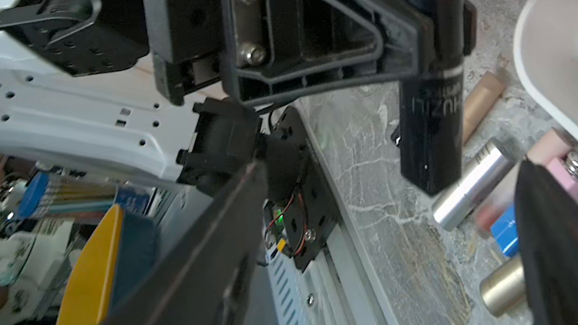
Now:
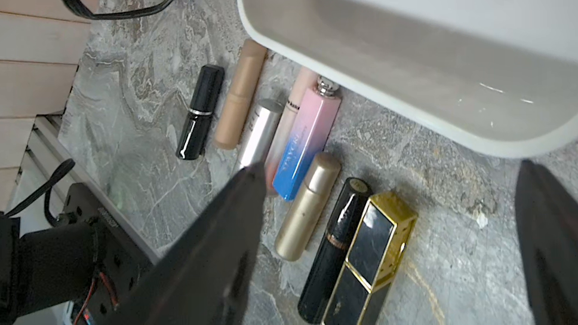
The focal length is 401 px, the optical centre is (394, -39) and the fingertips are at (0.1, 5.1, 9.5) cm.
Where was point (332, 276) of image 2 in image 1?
out of view
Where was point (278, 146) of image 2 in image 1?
[504, 195]
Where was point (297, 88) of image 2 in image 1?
[540, 147]
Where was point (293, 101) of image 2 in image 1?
[533, 158]
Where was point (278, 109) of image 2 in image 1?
[509, 156]
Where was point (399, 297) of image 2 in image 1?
out of view
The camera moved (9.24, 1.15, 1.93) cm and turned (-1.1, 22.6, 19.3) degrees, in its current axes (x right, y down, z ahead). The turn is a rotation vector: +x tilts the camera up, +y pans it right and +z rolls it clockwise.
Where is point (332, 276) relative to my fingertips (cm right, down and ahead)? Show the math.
In image 1: out of view, so can't triangulate
Depth by eye ≈ 24.2 cm
Right of the camera ≈ -3.8 cm
Down from the camera ≈ 17.8 cm
From the fingertips = (right, down, depth) − fingertips = (-3.8, 17.8, 24.2) − (0.1, 5.1, 9.5) = (-3.9, 12.7, 14.7) cm
Between the fingers? no
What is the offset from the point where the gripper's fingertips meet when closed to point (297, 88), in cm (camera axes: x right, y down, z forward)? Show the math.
In image 1: (540, 147)
Lens distortion: small
Without the rotation = (540, 147) rotated by (1.1, -22.6, -19.3) degrees = (425, 95)
Parallax in x = 425 − 297 = 128 px
Pixels from centre = 425 − 394 = 31 px
Depth = (focal length × move right − pixels from centre × move ahead) / parallax = (401 × 9.24 − 31 × 1.93) / 128 = (3705.24 − 59.83) / 128 = 3645.41 / 128 = 28.5 cm
Right of the camera ≈ -6.9 cm
Down from the camera ≈ 8.4 cm
From the fingertips = (right, down, depth) − fingertips = (-6.9, 8.4, 28.5) − (0.1, 5.1, 9.5) = (-7.0, 3.3, 19.0) cm
Between the fingers? no
